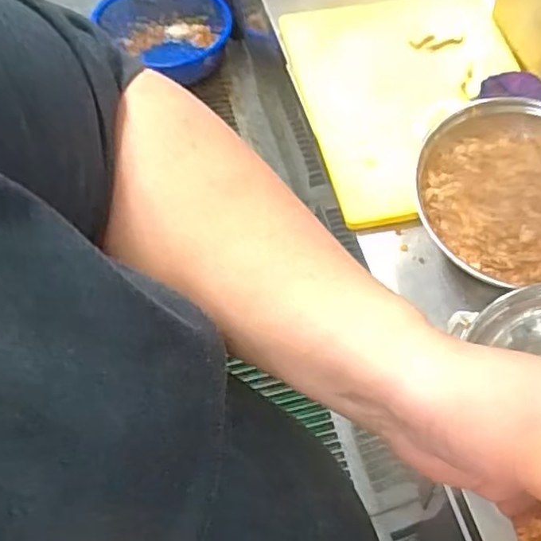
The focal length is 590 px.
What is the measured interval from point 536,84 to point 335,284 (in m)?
0.79

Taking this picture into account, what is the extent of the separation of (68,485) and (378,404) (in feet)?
0.50

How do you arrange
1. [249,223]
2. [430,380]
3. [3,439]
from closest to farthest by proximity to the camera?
[3,439], [430,380], [249,223]

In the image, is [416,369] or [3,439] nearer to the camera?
[3,439]

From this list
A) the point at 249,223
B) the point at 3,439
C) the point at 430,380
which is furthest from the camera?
the point at 249,223

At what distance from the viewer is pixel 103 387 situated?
20.5cm

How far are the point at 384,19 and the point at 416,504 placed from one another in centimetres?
101.0

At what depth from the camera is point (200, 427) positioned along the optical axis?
0.770 ft

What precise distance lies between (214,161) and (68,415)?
17.5cm

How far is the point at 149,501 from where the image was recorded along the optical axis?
0.20 m

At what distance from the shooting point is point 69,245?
22.6cm

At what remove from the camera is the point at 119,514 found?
195 millimetres

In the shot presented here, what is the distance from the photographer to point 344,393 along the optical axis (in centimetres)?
29.8

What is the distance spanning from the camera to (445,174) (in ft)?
2.73

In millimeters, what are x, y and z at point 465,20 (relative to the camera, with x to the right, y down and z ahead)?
(331, -400, 1047)

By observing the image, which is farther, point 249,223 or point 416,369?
point 249,223

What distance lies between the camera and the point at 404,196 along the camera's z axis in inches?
37.79

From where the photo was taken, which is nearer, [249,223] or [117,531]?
[117,531]

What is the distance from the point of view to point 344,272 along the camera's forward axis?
31.1 cm

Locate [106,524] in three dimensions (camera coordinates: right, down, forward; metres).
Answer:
(-0.052, 0.082, 0.190)

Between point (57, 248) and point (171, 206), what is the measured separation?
0.345ft

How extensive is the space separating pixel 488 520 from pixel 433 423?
485mm

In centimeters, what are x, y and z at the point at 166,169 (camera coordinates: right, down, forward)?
(-4.7, -4.6, 32.7)
